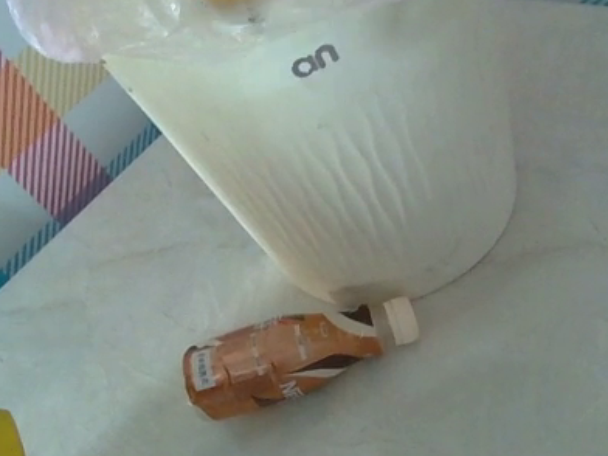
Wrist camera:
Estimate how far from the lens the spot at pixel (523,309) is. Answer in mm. Roughly 421 millimeters
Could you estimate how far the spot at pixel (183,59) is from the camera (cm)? Roughly 28.4 centimeters
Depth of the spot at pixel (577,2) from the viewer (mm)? Roughly 606 millimeters
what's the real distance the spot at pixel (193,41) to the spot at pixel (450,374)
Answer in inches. Roughly 10.8 inches
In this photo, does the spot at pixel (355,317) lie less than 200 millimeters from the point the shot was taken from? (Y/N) N
